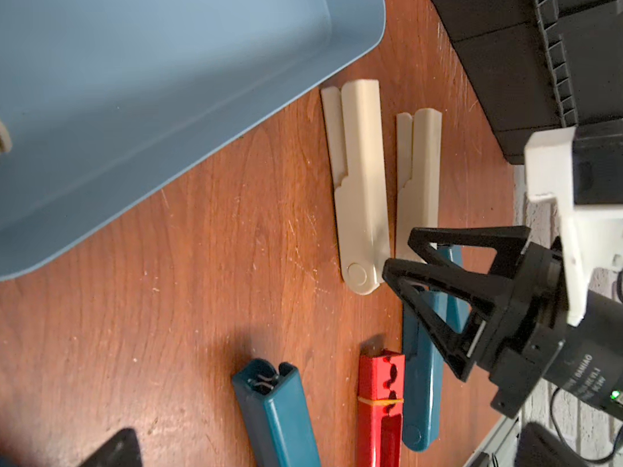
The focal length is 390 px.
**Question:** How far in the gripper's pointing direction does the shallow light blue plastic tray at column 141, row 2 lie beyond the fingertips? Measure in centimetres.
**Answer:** 13.5

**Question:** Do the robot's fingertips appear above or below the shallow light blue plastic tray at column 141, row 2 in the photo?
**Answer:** below

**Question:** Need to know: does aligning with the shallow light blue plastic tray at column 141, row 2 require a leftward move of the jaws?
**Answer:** yes

